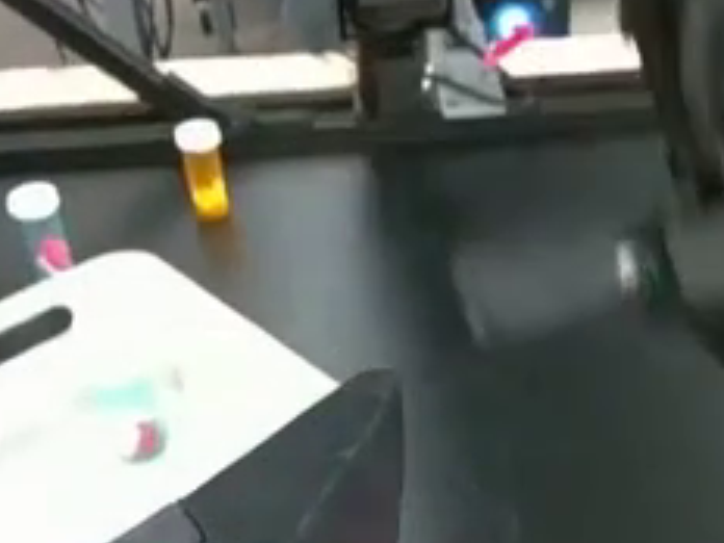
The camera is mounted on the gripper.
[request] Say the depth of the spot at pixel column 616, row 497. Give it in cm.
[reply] Roughly 52.6 cm from the viewpoint.
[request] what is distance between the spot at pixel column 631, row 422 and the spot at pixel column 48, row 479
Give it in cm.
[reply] ~31.1 cm
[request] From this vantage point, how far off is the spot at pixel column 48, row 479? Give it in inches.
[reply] Roughly 21.2 in from the viewpoint.
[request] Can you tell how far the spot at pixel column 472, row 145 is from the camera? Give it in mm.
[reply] Maybe 831 mm.
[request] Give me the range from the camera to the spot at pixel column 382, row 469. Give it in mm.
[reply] Depth: 94 mm.
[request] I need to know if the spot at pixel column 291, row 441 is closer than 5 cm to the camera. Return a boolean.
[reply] false
